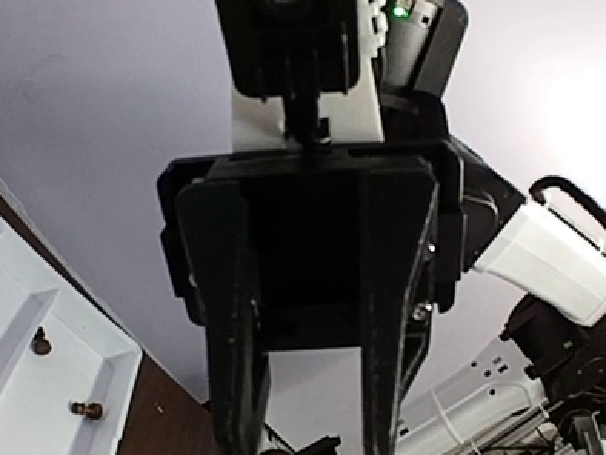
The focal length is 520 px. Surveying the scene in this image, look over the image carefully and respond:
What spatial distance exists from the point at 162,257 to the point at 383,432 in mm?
546

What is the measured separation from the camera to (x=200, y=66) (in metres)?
0.563

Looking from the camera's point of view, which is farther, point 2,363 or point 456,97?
point 456,97

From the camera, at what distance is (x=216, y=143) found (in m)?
0.588

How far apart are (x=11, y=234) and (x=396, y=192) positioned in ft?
1.382

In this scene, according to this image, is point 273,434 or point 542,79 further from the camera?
point 273,434

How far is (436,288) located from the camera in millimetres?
182

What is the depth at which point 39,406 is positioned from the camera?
374mm

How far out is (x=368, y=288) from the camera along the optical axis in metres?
0.121

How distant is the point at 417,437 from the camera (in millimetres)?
424

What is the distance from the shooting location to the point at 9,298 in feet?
1.404

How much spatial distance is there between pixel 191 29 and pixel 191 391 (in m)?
0.466

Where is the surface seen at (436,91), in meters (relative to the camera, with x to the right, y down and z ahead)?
(0.065, -0.067, 0.242)

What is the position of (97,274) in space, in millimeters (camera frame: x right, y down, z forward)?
(-261, 59, 620)

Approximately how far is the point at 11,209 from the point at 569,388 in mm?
597

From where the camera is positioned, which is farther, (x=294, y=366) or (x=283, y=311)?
(x=294, y=366)

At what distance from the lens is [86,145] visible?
22.75 inches

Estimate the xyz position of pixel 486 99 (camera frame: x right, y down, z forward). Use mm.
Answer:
(219, -153, 579)

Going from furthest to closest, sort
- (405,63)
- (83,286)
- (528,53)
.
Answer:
(83,286)
(528,53)
(405,63)

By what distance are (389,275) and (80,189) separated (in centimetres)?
55.5

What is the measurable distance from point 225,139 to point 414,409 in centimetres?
35.8

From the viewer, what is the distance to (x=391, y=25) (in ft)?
0.671

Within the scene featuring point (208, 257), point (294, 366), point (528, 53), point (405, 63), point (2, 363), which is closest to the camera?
point (208, 257)
